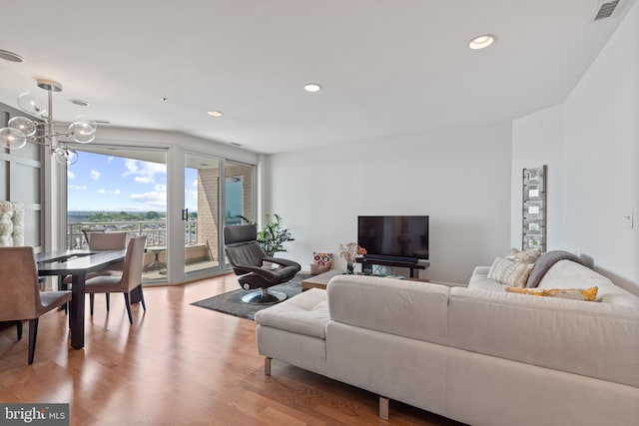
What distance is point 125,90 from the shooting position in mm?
2996

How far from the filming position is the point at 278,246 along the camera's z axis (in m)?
5.80

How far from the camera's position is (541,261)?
269 centimetres

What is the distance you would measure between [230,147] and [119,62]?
319 cm

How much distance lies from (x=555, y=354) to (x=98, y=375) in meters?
2.81

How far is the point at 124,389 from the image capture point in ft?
6.38

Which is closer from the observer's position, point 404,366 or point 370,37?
point 404,366

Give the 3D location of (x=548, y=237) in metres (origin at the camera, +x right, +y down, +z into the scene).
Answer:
(2.68, 0.29, 3.42)

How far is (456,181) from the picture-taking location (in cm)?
443

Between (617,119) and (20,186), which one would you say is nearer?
(617,119)

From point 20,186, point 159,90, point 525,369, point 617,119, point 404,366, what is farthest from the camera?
point 20,186

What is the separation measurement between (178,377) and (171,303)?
1920 mm

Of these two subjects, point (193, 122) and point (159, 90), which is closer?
point (159, 90)

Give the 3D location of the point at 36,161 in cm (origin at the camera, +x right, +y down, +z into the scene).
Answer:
(-390, -71, 402)

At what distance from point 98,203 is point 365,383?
16.0 feet

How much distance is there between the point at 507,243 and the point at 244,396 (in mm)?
3880

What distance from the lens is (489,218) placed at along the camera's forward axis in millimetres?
4180

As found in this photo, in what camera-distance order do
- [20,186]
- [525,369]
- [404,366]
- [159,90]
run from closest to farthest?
[525,369] < [404,366] < [159,90] < [20,186]

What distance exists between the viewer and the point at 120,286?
3029 millimetres

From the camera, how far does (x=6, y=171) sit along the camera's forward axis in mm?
3543

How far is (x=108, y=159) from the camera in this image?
4.70 meters

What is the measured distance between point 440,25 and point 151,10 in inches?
72.5

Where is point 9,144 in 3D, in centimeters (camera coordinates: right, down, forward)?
(-268, -59, 252)
